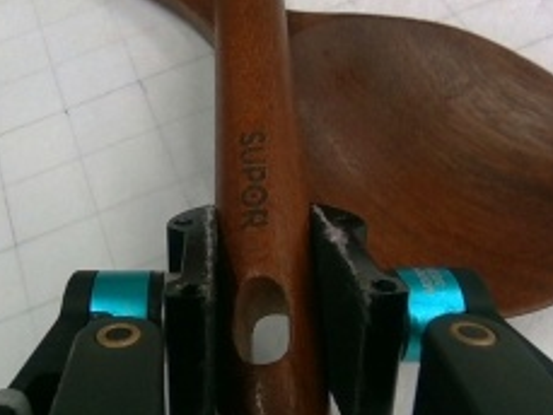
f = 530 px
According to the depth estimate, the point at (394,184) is 13 cm from the camera.
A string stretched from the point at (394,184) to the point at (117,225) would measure 7 cm.
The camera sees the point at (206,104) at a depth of 16 cm.
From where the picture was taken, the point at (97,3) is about 18 cm away.
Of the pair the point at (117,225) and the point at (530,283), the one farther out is the point at (117,225).
